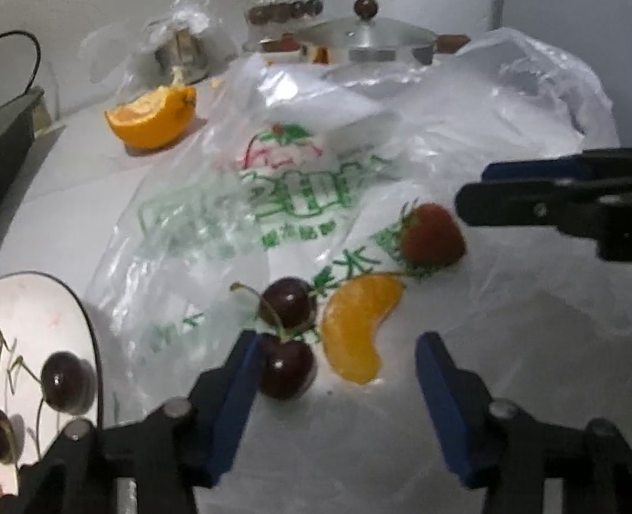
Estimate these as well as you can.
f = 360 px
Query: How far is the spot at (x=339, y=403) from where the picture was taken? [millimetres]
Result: Somewhere near 142 mm.
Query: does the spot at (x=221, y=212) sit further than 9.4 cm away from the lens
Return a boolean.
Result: true
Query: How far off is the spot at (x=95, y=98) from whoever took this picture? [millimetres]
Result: The spot at (x=95, y=98) sits about 484 mm away.
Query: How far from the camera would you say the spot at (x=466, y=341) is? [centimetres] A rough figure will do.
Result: That's 16 cm.
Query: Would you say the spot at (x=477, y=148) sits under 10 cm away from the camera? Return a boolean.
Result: false
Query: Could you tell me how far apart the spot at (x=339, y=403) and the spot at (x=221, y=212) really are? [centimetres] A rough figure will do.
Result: ~13 cm
